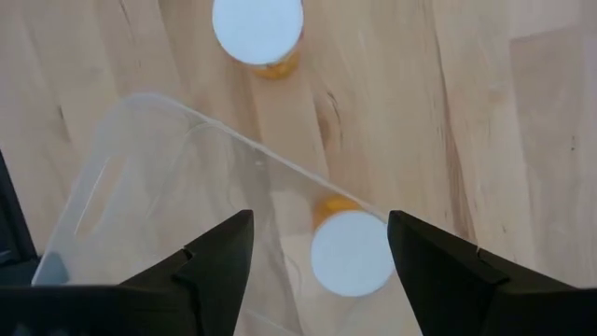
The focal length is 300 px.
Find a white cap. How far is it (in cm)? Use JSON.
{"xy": [257, 24], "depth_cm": 14.6}
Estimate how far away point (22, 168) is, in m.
0.23
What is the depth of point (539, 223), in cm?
21.9
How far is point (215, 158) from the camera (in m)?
0.22
